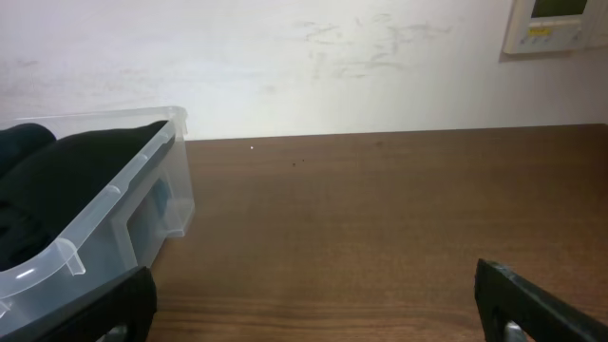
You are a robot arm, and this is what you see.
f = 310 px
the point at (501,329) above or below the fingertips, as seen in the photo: below
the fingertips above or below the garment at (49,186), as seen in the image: below
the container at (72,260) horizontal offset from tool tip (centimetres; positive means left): 13.4
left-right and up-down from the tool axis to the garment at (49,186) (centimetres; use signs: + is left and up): 19.2, -3.7
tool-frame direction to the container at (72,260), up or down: down
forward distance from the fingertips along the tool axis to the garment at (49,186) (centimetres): 13.3
